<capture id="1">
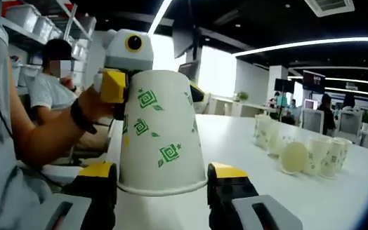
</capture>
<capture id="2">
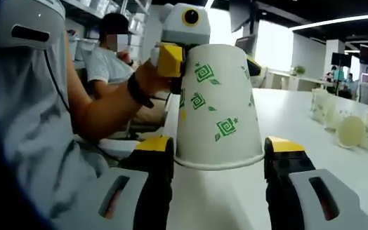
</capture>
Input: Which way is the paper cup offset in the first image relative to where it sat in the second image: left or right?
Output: left
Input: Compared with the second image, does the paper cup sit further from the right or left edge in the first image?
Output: right
